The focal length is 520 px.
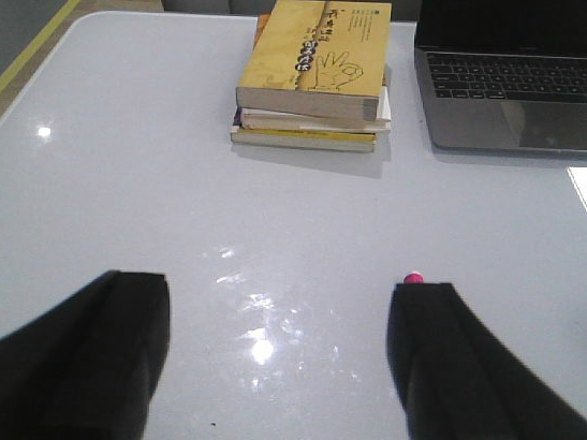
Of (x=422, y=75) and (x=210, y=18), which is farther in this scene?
(x=210, y=18)

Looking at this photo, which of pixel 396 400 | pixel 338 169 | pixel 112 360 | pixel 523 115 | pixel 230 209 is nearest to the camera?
pixel 112 360

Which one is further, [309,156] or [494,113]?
[494,113]

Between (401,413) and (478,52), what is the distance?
0.506m

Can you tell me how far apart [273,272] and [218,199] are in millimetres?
103

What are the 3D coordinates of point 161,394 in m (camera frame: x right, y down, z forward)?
(-0.091, 0.119, 0.369)

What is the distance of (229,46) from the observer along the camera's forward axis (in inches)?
27.78

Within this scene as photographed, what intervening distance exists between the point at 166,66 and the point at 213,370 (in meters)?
0.432

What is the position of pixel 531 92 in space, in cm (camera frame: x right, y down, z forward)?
(28.0, -15.0, 62.0)

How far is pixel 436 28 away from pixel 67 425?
27.42 inches

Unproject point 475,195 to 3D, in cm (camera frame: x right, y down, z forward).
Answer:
(17.6, -2.4, 51.2)

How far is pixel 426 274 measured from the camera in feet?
1.462

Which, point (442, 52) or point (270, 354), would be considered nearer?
point (270, 354)

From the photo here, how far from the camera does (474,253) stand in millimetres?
462

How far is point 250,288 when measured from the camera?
43.2 centimetres

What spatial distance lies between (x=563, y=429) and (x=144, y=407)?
6.5cm

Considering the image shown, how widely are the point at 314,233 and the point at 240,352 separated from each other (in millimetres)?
132

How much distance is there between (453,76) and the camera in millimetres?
645

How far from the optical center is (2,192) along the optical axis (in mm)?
504

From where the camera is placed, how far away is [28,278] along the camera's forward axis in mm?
435

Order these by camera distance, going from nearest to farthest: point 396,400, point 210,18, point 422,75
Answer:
point 396,400 < point 422,75 < point 210,18

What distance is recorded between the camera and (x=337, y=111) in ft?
1.724

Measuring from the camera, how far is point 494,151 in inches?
21.79
